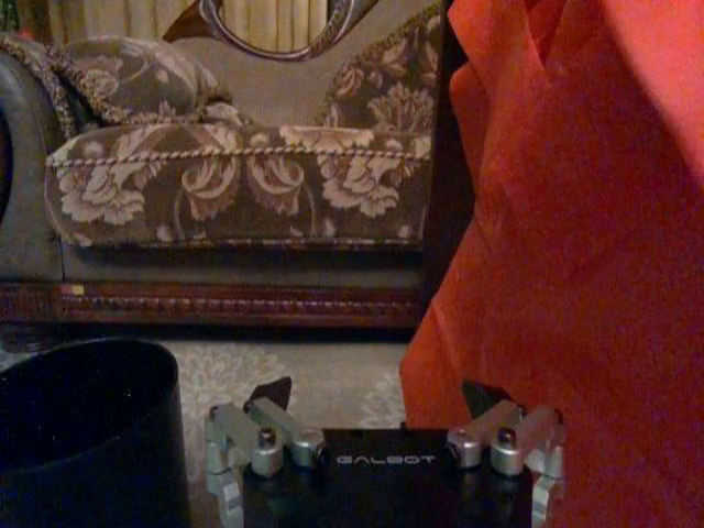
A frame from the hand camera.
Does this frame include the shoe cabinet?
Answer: no
